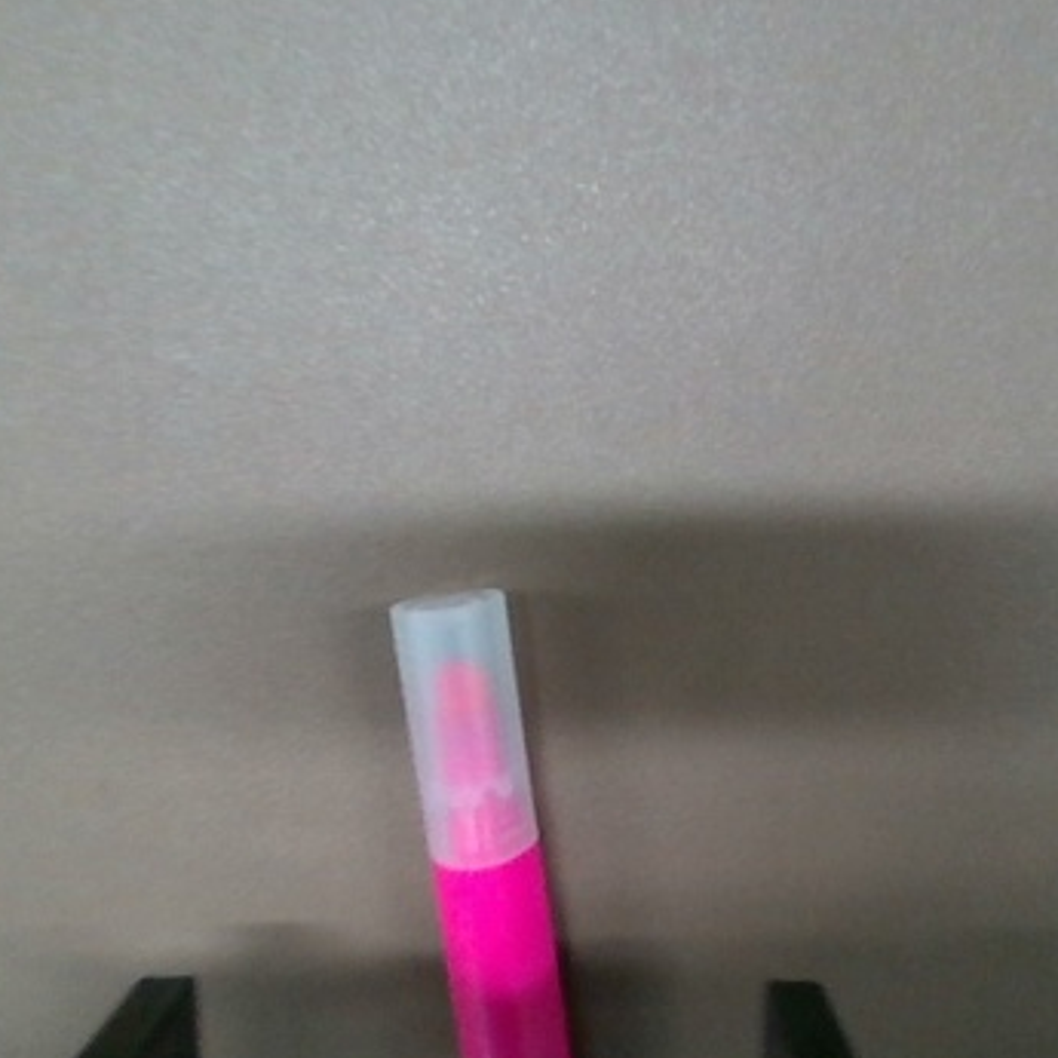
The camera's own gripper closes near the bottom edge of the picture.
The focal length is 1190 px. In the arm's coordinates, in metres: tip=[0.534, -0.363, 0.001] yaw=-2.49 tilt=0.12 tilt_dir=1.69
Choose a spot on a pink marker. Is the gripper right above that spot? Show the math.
Pink marker: at (455, 639)
Going straight down, the gripper lands at: (480, 1026)
Error right in the image ~ -0.002 m
Error up in the image ~ 0.054 m
Image right, in the arm's axes = (cos(yaw), sin(yaw)) = (cos(-2.49), sin(-2.49)) = (-0.795, -0.606)
Image up, in the arm's axes = (-sin(yaw), cos(yaw)) = (0.606, -0.795)
Move = error right * image right + error up * image up = -0.002 * (-0.795, -0.606) + 0.054 * (0.606, -0.795) = (0.034, -0.042) m
Goal = tip + move = (0.534, -0.363) + (0.034, -0.042) = (0.568, -0.405) m
Distance to move = sqrt(0.034**2 + (-0.042)**2) = 0.054 m
Lined up (within 0.02 m)? 0.054 >= 0.02, so no
